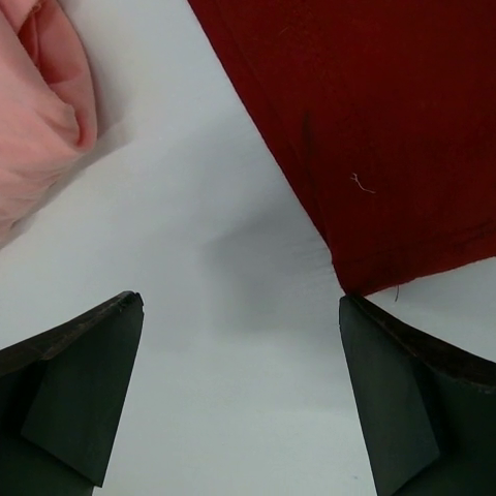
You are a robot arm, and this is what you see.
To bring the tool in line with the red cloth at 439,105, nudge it right.
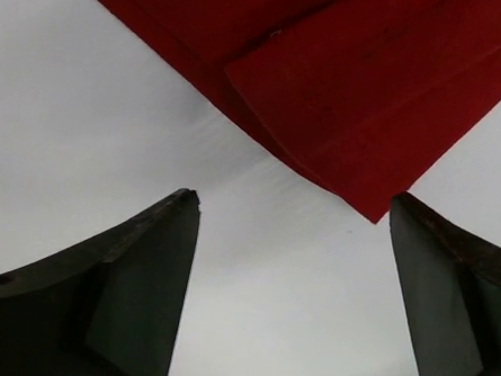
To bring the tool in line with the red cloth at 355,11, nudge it right.
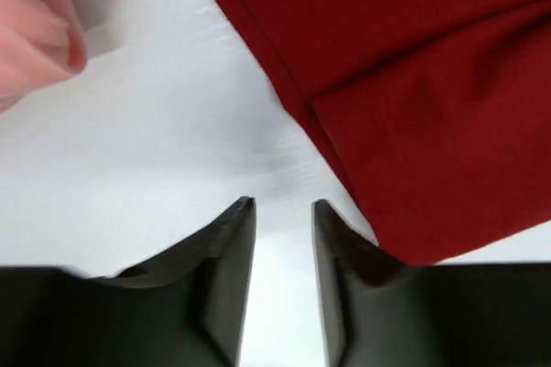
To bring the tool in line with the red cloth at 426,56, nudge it right.
